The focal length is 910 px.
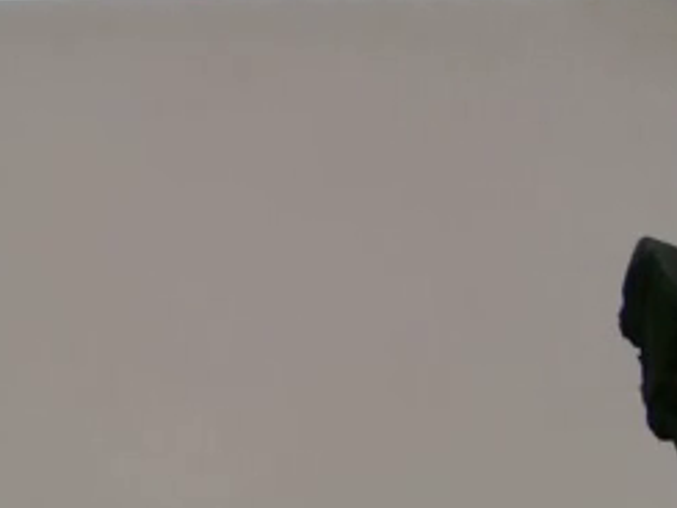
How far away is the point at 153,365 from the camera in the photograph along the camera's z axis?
1.307ft

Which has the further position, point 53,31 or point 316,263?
point 53,31

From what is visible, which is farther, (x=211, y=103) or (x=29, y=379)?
(x=211, y=103)

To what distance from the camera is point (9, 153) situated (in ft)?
1.679

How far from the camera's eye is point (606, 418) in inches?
15.71

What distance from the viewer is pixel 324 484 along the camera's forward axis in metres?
0.360

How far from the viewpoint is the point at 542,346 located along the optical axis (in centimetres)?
42.9

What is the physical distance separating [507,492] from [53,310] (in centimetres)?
22.1

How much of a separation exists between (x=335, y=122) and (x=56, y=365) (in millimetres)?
244

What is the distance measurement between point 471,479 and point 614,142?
27.4cm

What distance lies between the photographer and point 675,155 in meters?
0.556

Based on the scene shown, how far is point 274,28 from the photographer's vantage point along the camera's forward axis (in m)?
0.644

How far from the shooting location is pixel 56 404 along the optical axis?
1.238 feet

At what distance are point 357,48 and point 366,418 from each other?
32.2cm

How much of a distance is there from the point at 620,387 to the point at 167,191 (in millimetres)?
252

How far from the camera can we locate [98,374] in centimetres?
39.1

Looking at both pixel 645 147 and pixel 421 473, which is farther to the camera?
pixel 645 147

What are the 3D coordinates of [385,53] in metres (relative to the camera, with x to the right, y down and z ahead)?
(0.029, -0.136, 0.628)

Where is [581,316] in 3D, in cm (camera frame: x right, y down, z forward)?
(11.4, 3.0, 44.6)

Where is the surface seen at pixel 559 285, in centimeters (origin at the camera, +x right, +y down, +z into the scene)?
(10.7, 1.6, 46.1)

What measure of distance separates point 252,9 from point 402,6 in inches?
4.36
